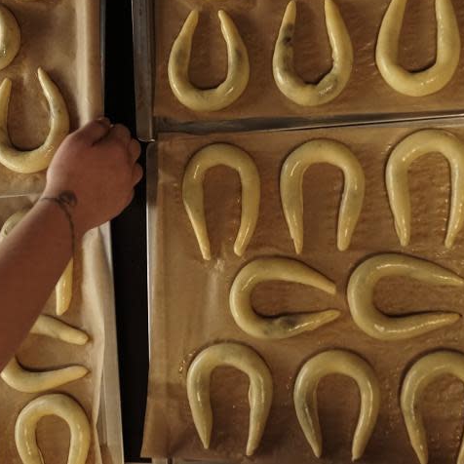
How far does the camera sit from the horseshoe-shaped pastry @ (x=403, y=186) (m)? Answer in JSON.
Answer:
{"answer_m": 0.898}
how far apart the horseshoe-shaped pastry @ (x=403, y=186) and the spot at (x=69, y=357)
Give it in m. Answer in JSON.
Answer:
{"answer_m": 0.380}
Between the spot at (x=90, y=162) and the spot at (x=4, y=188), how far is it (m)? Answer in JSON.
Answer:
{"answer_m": 0.157}
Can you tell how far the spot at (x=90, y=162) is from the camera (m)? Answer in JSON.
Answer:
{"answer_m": 0.867}
